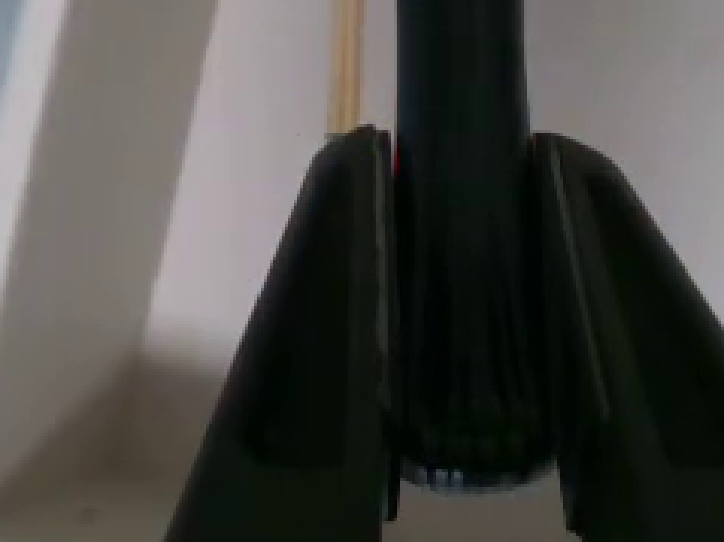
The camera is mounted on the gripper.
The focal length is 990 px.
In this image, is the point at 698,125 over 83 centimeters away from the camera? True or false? false
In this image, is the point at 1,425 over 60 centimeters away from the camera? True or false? false
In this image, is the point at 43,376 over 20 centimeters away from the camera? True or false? true
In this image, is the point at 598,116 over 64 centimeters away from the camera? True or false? false
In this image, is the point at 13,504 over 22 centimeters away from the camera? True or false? true
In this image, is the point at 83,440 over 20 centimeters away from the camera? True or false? true
